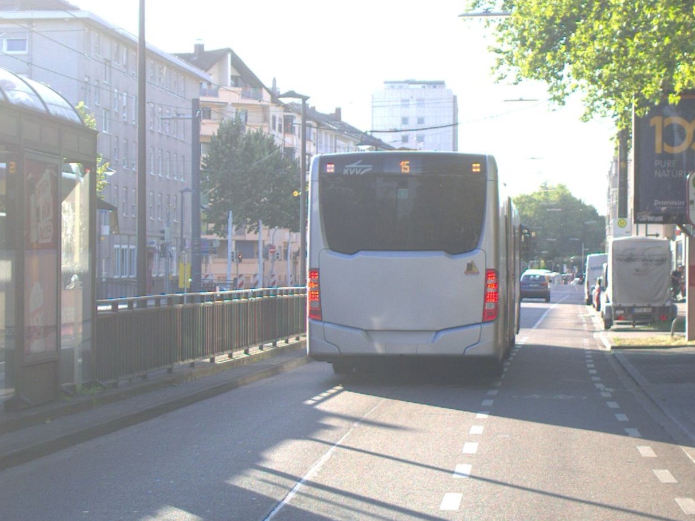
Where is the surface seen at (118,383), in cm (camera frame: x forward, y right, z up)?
(1989, -232, -124)

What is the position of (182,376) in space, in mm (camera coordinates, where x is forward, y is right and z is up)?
(22798, -1927, -1347)

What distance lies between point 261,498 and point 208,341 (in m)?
11.7

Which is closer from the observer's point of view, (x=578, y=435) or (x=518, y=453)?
(x=518, y=453)

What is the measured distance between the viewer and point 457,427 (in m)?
19.4

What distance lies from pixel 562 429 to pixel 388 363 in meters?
6.64

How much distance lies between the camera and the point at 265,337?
2929 centimetres

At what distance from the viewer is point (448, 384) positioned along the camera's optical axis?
2656 centimetres

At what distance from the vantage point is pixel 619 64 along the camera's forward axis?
136 ft

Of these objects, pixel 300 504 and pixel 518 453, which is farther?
pixel 518 453

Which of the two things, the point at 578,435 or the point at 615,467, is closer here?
the point at 615,467

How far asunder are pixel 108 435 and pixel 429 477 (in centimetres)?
361

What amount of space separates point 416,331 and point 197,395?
4.56 meters

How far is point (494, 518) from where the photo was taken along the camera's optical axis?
12.3m

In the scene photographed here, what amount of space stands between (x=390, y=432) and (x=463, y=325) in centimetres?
630

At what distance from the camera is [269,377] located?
25947mm

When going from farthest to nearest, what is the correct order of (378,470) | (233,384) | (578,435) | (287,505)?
(233,384) > (578,435) > (378,470) > (287,505)

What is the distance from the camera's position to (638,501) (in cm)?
1334

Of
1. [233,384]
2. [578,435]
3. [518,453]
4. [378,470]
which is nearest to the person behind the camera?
[378,470]

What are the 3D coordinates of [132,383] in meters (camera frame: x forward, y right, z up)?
(20.48, -2.25, -1.28)

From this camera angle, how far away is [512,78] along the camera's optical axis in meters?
73.7

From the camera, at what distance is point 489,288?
81.9 ft

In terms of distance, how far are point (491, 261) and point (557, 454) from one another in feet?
27.5
